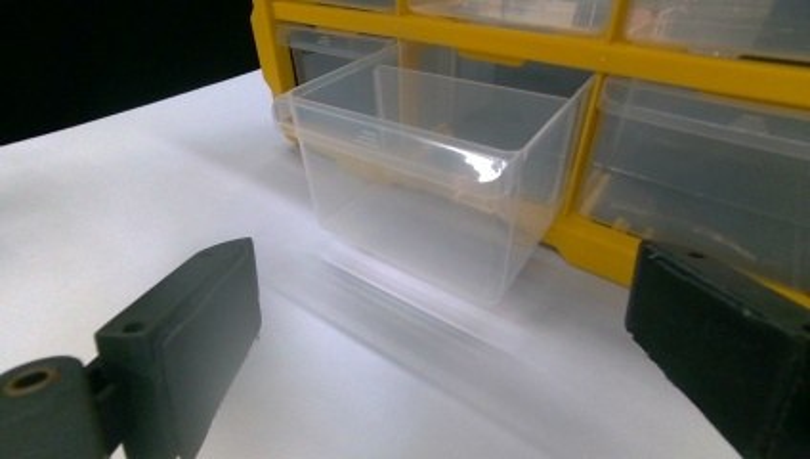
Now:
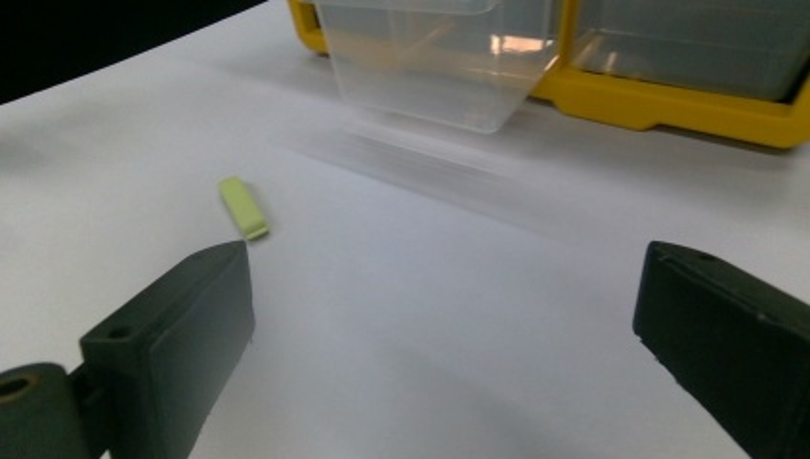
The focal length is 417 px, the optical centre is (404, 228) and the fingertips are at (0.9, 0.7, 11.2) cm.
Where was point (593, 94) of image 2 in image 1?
[600, 251]
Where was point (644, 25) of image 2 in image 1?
[655, 170]
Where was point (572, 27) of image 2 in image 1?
[581, 173]
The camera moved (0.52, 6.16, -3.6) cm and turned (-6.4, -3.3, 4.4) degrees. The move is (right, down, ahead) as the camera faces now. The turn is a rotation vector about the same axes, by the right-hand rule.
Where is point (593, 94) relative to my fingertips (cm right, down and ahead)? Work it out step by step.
Same point in image 1: (600, 251)
Lens distortion: small
With the camera's turn undone = (600, 251) rotated by (6.4, 3.3, -4.4) degrees = (630, 188)
Disparity in y = 188 - 94 = 94 px
Pixels from centre = 188 - 228 = -40 px
Depth = (focal length * move down - pixels from centre * move ahead) / disparity = (417 * 6.16 - (-40) * (-3.6)) / 94 = (2568.72 - 144) / 94 = 2424.72 / 94 = 25.8 cm
Right of the camera = (x - centre x) * depth / focal length = (593 - 404) * 25.8 / 417 = 11.7 cm
Down from the camera = (y - centre y) * depth / focal length = (94 - 228) * 25.8 / 417 = -8.3 cm
Offset = (right, down, depth) - fingertips = (11.7, -8.3, 25.8) - (0.9, 0.7, 11.2) = (10.8, -9.0, 14.6) cm
If I closed now, would that point be between the fingertips? no
